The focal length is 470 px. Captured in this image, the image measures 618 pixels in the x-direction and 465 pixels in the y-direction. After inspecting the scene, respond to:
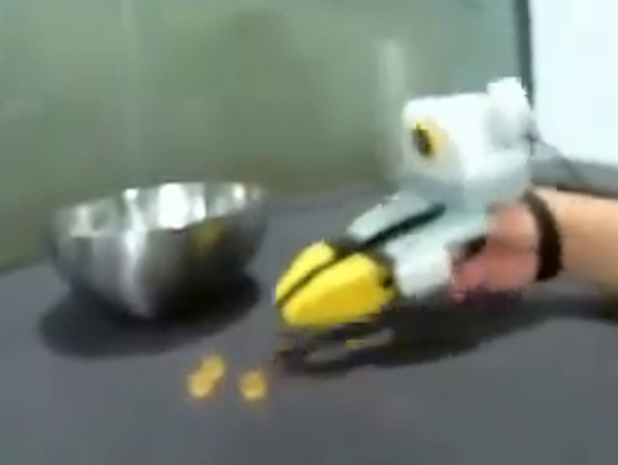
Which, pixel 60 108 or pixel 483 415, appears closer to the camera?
pixel 483 415

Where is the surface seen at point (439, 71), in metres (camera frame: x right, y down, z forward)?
(0.333, -0.423, 1.125)

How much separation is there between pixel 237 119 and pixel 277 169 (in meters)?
0.127

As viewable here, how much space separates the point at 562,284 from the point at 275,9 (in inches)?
26.79

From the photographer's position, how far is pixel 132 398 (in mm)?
254

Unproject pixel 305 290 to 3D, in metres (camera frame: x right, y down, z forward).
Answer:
(-0.002, 0.033, 0.267)

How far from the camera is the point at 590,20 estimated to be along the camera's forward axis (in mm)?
1302

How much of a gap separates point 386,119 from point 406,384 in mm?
851

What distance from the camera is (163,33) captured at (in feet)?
2.206

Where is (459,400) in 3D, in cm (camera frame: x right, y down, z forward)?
(8.3, 9.2, 23.6)

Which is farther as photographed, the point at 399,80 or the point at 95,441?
the point at 399,80

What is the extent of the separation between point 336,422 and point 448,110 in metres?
0.194

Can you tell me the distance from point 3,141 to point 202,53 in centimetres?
34.9

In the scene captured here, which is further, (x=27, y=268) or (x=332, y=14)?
(x=332, y=14)

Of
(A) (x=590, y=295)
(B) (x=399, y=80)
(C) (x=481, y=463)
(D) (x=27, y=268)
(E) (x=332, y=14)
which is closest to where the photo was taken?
(C) (x=481, y=463)

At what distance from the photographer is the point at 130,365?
0.293 metres

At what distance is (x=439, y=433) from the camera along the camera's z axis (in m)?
0.211

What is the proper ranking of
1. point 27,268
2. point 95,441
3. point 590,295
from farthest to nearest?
1. point 27,268
2. point 590,295
3. point 95,441

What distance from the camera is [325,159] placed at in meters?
0.933

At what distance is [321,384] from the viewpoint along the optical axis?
26.4 centimetres

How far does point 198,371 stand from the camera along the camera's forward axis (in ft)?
0.927

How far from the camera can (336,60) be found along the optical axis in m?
0.905

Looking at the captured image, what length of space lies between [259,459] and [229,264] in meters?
0.176
